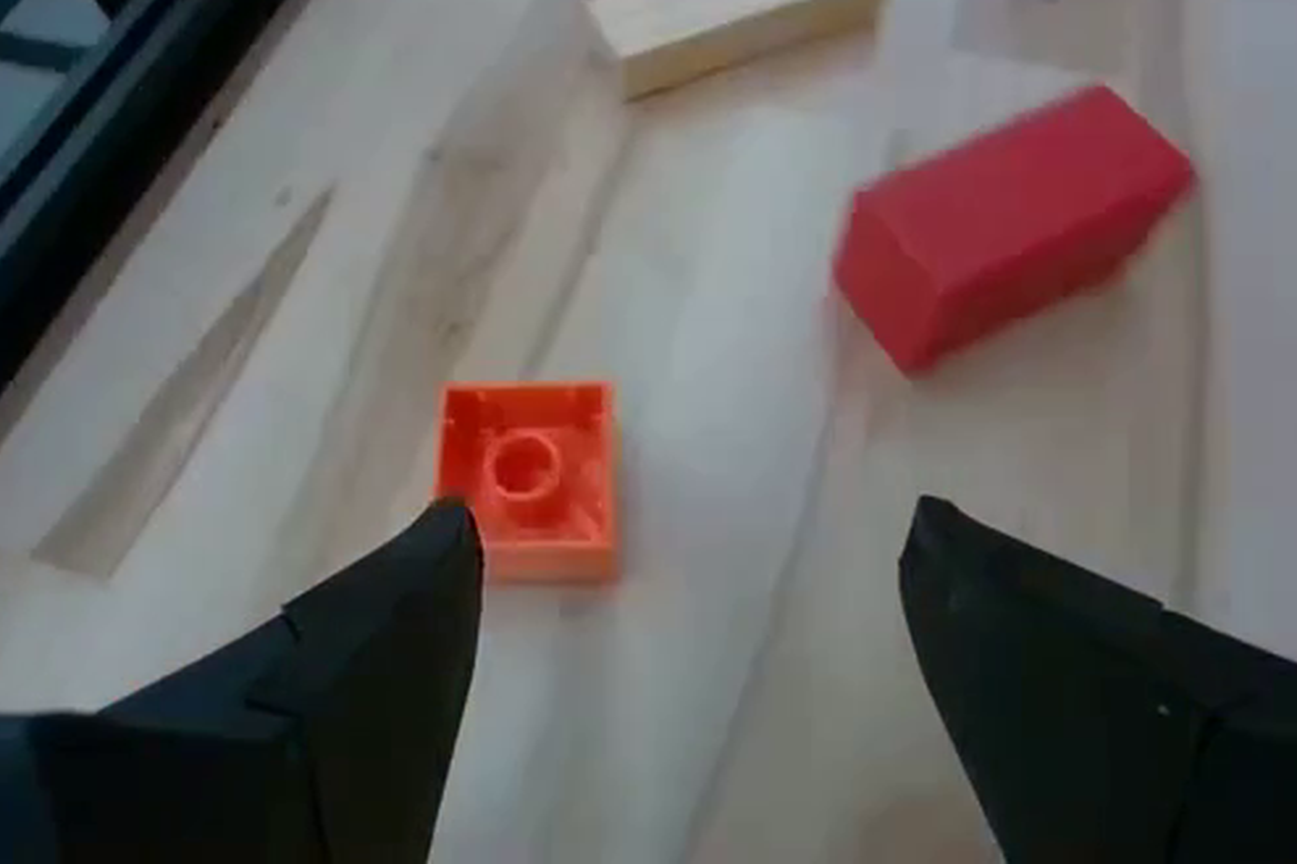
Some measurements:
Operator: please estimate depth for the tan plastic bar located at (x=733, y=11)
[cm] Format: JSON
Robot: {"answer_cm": 21.3}
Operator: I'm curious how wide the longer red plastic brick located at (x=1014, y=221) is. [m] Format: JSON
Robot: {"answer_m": 0.039}
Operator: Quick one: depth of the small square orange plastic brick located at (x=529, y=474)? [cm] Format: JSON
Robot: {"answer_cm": 15.7}
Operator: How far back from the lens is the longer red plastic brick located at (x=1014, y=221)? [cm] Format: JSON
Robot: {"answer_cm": 16.0}
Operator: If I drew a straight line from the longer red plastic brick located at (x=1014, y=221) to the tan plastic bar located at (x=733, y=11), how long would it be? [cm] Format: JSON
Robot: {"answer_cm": 9.5}
